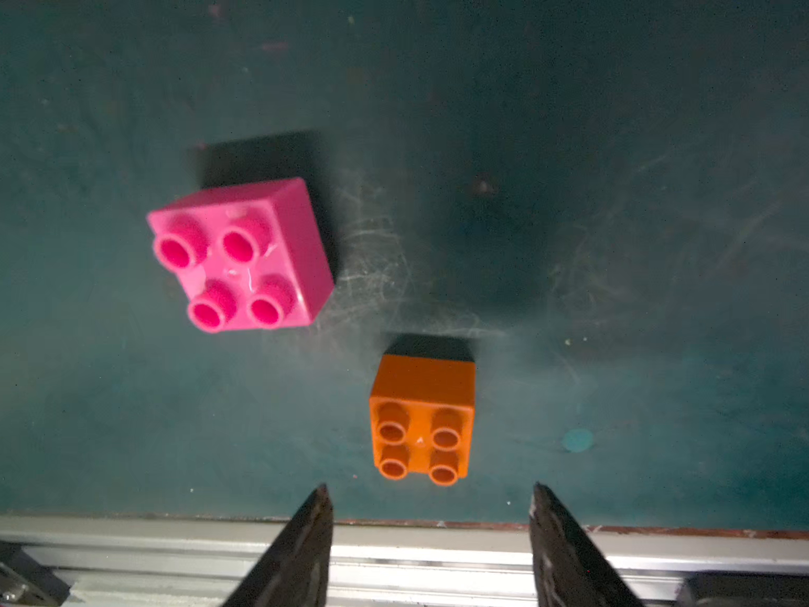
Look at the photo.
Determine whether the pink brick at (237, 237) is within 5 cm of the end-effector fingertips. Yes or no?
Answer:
no
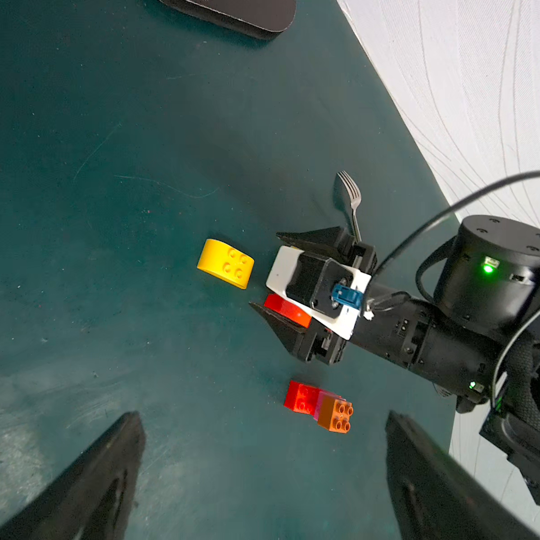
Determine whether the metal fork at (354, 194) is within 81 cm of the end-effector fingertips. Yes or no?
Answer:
yes
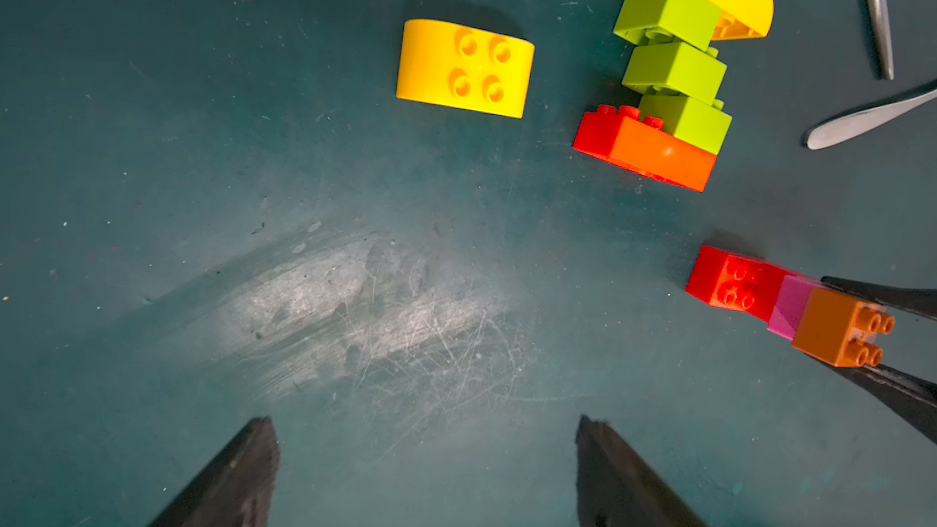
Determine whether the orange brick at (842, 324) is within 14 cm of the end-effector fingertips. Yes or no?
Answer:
no
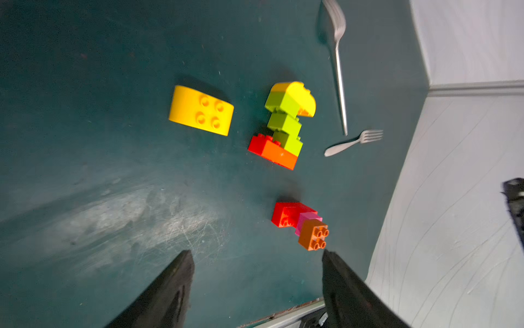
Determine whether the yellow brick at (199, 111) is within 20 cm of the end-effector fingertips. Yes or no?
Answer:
yes
